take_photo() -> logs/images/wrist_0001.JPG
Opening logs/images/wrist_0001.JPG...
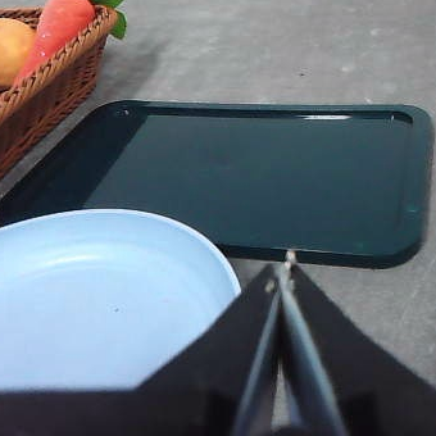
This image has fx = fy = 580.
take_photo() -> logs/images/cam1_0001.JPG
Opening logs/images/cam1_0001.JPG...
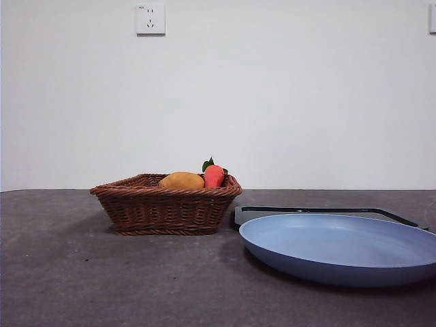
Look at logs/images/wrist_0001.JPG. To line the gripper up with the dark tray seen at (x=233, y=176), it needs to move 3.1cm to the left.
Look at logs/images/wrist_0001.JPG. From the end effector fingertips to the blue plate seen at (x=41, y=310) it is 21.9cm.
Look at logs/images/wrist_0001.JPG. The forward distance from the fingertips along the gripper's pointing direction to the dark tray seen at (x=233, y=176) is 24.9cm.
